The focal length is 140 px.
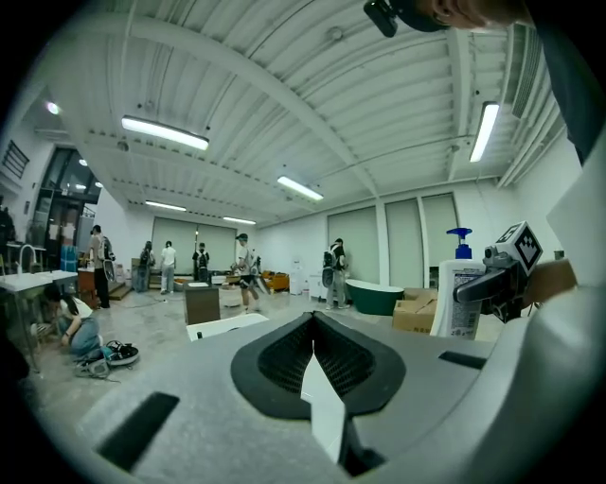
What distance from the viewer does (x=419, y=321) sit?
142.7cm

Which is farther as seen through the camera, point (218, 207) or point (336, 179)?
point (218, 207)

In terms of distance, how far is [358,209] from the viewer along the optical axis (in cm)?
375.1

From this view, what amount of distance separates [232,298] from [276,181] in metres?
2.913

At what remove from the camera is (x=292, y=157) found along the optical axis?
7.337 ft

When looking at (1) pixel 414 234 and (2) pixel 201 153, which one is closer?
(2) pixel 201 153

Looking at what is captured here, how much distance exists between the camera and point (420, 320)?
142.2 centimetres

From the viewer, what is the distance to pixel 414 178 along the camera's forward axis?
2.579 metres

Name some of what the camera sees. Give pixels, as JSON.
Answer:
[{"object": "bottle", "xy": [446, 303]}]

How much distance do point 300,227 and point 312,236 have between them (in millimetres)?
638

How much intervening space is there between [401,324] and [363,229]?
8.368 feet

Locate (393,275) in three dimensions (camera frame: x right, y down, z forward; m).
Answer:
(2.105, 0.804, 3.116)

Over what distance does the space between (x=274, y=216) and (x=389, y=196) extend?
3.961m

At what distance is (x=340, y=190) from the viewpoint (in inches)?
134.02

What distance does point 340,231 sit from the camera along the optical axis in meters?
4.060

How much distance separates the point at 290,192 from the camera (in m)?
3.528

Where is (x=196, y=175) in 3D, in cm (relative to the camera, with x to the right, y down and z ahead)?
(-235.7, -144.6, 246.1)

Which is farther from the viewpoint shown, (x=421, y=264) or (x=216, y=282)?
(x=216, y=282)
